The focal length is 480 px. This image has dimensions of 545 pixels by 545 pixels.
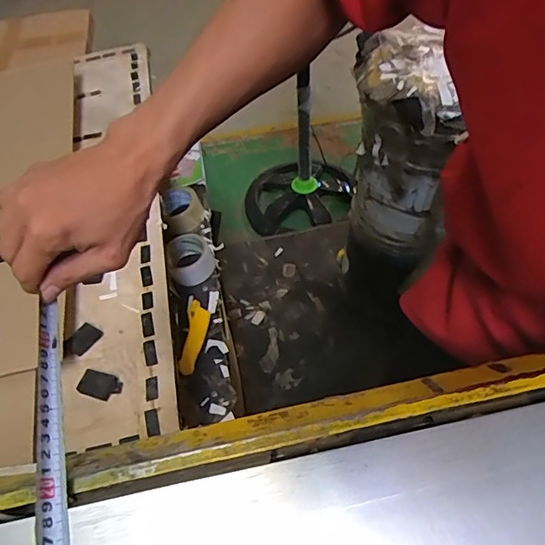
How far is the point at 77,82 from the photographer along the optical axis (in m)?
1.144

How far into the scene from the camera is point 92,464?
13.08 inches

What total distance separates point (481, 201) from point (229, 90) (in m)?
0.199

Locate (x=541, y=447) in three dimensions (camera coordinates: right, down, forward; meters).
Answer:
(0.171, 0.111, 0.306)

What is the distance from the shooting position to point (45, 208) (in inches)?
12.64

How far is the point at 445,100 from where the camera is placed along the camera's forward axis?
2.798 ft

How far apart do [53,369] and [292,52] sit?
0.977 ft

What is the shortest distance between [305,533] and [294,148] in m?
2.248

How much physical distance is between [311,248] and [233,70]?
4.525ft

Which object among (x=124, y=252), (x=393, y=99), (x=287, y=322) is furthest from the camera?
(x=287, y=322)

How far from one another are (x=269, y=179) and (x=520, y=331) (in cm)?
173.6

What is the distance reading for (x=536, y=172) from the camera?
0.851 ft

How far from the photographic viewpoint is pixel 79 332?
0.688 meters

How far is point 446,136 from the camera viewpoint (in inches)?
34.70

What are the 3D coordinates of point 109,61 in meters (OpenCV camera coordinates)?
(-0.411, -0.531, 1.211)

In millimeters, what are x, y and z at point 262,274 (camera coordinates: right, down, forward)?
(-33, 6, 1660)

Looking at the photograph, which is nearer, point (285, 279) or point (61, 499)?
point (61, 499)

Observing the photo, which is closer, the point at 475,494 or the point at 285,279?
the point at 475,494

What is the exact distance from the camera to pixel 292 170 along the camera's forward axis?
2.172 m

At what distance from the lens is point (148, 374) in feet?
2.131

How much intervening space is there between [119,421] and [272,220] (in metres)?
1.447

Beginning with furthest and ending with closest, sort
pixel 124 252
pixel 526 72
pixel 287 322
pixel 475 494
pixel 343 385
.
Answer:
1. pixel 287 322
2. pixel 343 385
3. pixel 124 252
4. pixel 475 494
5. pixel 526 72

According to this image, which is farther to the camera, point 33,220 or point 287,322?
point 287,322
